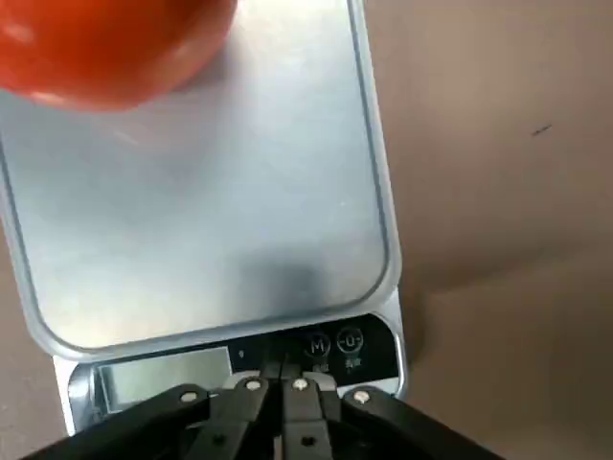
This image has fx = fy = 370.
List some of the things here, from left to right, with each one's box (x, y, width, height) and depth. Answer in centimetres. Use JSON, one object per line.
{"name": "red tomato", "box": [0, 0, 237, 109], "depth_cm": 8.6}
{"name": "silver digital kitchen scale", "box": [0, 0, 407, 433], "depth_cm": 14.0}

